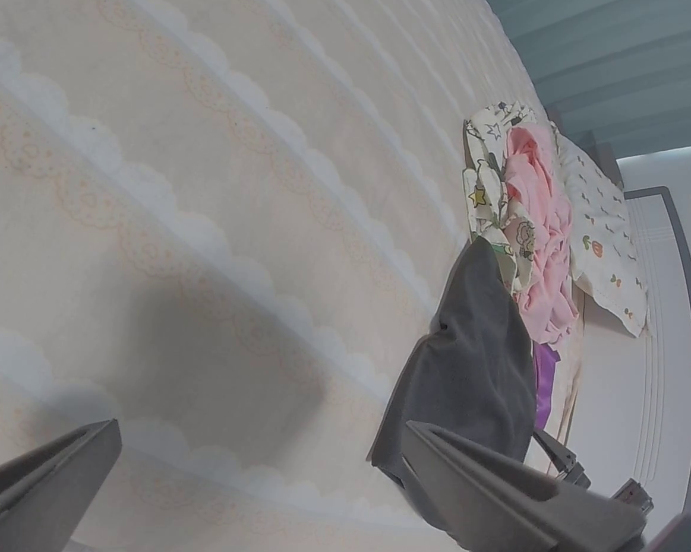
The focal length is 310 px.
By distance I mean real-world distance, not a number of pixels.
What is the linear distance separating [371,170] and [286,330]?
0.119 m

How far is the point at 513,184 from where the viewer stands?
300 millimetres

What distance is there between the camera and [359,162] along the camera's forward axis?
19.0cm

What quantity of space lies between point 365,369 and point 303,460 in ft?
0.204

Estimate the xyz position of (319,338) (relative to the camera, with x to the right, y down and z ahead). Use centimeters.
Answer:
(-1.3, 3.2, 15.6)

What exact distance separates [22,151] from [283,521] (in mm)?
203

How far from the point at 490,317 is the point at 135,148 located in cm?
26.9

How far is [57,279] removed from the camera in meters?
0.072

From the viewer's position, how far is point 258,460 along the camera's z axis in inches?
4.87

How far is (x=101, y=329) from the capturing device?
0.081m

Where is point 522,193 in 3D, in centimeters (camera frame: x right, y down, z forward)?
(18.1, -8.0, 29.8)

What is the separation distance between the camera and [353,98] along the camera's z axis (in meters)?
0.195

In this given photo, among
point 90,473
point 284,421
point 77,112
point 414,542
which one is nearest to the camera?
point 90,473

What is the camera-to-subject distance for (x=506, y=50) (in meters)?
0.757

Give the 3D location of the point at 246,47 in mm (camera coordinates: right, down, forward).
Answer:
(-46, -124, 137)

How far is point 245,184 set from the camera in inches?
5.15

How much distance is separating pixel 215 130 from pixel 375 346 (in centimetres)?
14.7

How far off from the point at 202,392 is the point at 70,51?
152mm

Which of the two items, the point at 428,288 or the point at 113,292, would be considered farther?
the point at 428,288

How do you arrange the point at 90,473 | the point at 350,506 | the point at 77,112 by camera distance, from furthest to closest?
1. the point at 350,506
2. the point at 77,112
3. the point at 90,473

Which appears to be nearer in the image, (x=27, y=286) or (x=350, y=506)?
(x=27, y=286)

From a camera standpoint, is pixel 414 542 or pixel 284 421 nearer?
pixel 284 421

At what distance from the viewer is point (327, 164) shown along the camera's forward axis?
0.170 m
